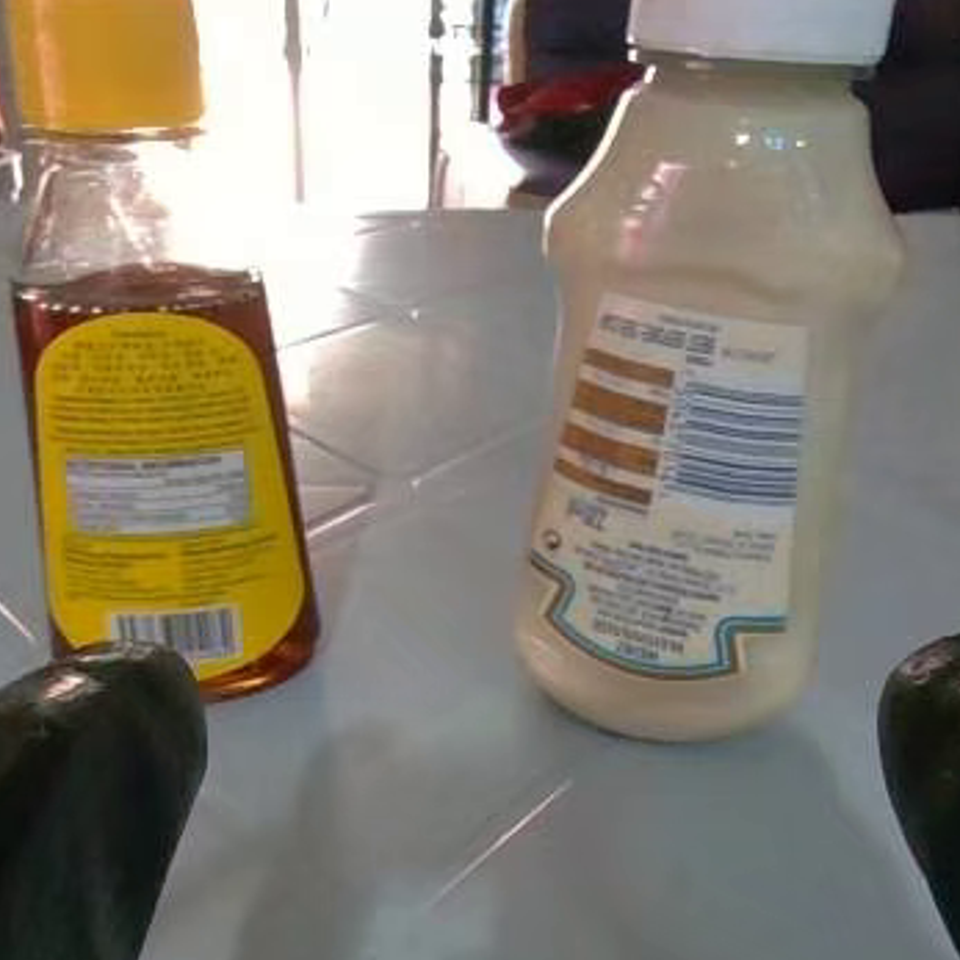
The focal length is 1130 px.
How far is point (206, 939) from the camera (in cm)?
18.8
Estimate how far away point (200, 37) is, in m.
0.187
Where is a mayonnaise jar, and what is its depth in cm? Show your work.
Position in the image: (698, 391)
Edge pixels: (557, 342), (858, 362)
Size in the image = √((858 − 557)² + (362 − 342)²) = 302 px
Actual size ≈ 5.1 cm
Depth = focal length × actual size ÷ size in the image = 1130 × 5.1 ÷ 302 = 19.1 cm
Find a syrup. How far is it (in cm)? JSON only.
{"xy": [156, 444], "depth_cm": 20.4}
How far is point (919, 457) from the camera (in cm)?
37.1
